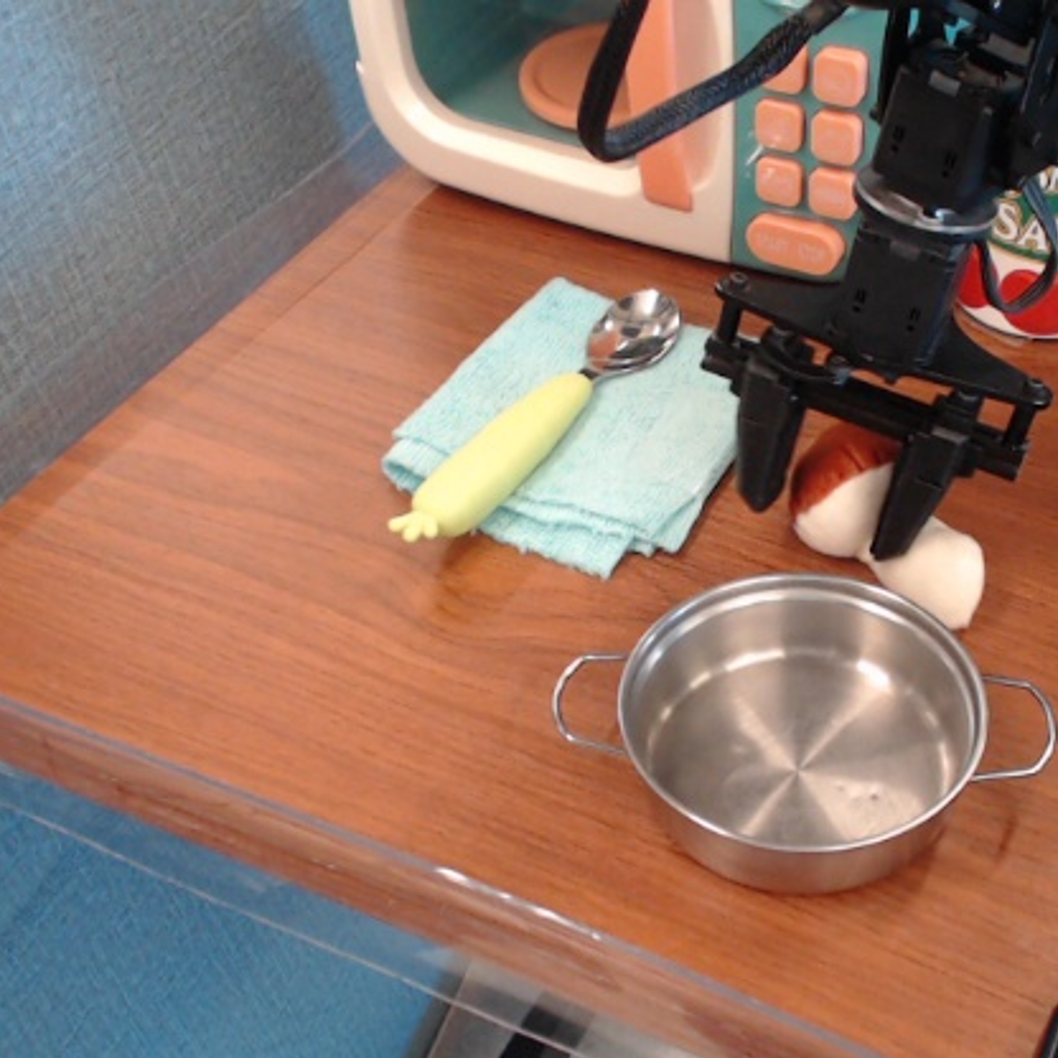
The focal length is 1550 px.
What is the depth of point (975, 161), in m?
0.41
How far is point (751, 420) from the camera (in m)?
0.47
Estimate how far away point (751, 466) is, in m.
0.47
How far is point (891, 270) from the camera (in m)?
0.43
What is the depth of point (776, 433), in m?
0.47
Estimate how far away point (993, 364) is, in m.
0.46
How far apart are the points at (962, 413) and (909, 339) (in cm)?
2.9
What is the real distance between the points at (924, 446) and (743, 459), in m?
0.06
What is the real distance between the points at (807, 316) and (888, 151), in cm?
5.6
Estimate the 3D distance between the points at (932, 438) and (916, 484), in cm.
1.6
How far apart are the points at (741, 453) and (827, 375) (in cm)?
3.6
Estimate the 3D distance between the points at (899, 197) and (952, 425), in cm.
6.9
